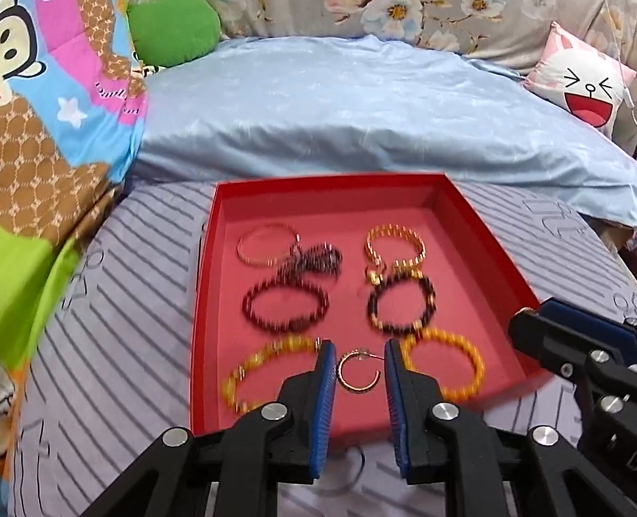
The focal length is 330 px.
Where in the image do you see a cartoon cushion, and how far from the camera (in inches)?

(586,87), 28 inches

Find a green cushion. Give the pixel, then the depth in inches.

(173,28), 29 inches

